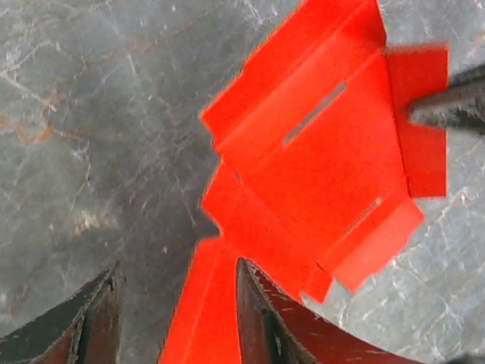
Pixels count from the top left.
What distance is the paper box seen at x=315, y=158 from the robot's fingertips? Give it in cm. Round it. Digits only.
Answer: 10
